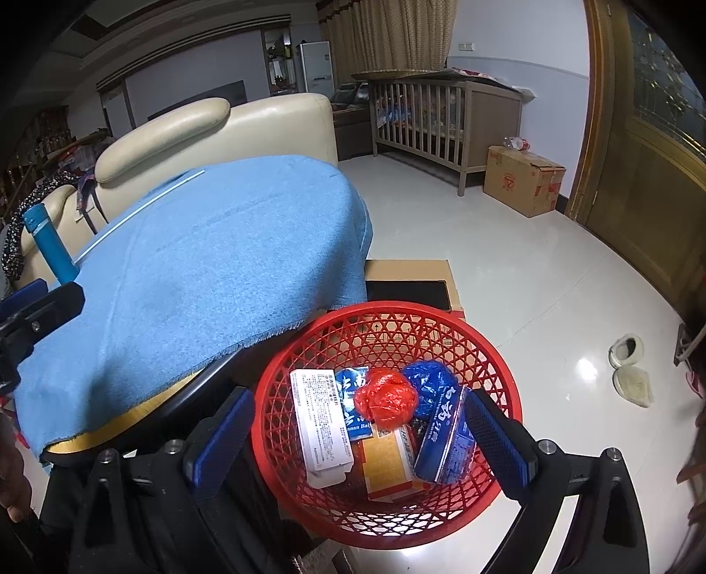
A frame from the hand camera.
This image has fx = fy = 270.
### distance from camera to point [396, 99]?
Roughly 1733 millimetres from the viewpoint.

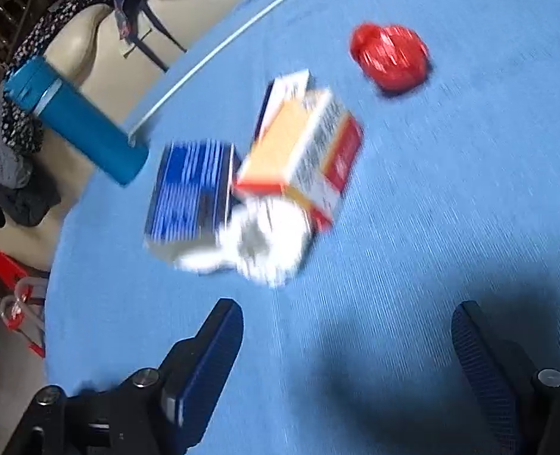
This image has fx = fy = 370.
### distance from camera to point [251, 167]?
Roughly 233 millimetres from the viewpoint.

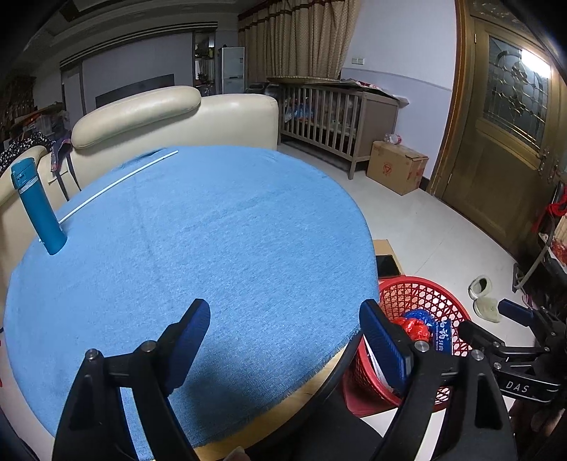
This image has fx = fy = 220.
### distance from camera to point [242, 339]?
Roughly 210 millimetres from the viewpoint.

